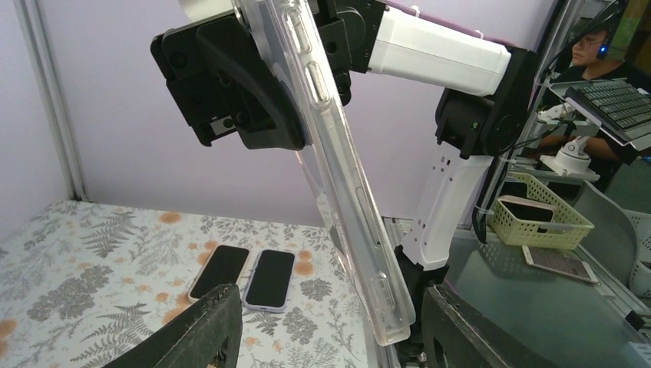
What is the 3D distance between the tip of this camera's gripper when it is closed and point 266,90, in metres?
0.081

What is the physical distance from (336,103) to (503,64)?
33.9 cm

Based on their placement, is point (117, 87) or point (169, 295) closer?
point (169, 295)

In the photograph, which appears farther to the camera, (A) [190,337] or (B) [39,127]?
(B) [39,127]

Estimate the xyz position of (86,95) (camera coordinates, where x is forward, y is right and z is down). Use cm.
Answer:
(71.5, -52.3, -19.1)

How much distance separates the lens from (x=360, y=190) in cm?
9.7

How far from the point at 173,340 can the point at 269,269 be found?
61.5cm

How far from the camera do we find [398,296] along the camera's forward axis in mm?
102

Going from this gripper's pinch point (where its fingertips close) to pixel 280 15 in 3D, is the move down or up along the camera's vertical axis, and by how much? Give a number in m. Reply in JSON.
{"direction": "up", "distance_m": 0.081}

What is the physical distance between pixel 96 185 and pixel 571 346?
1082 mm

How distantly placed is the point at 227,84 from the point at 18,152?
741 millimetres

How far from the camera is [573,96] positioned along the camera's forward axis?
2.151ft

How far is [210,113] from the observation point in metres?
0.189

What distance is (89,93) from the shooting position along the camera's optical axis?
0.713 meters

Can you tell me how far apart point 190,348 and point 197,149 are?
77.8 cm

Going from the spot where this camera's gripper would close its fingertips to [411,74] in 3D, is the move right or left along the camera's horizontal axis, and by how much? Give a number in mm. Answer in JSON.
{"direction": "right", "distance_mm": 79}

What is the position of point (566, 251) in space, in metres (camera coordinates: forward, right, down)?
(0.843, 0.613, 0.177)

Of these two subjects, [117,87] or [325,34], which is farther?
[117,87]

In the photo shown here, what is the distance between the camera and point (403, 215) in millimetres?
892

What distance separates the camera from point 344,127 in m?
0.095

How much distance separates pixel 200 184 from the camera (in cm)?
82.4

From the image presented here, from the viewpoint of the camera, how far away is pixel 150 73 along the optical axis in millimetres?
698

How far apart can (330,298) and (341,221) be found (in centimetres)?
56.5

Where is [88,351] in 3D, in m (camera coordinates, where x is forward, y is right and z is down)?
(0.479, -0.347, 0.246)

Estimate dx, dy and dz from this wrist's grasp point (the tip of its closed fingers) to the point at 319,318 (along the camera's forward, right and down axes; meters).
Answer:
(0.489, -0.014, 0.205)

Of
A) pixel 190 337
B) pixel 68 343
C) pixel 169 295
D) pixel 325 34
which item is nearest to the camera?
pixel 190 337

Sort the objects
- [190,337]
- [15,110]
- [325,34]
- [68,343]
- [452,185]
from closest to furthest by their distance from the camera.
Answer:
1. [190,337]
2. [325,34]
3. [452,185]
4. [68,343]
5. [15,110]
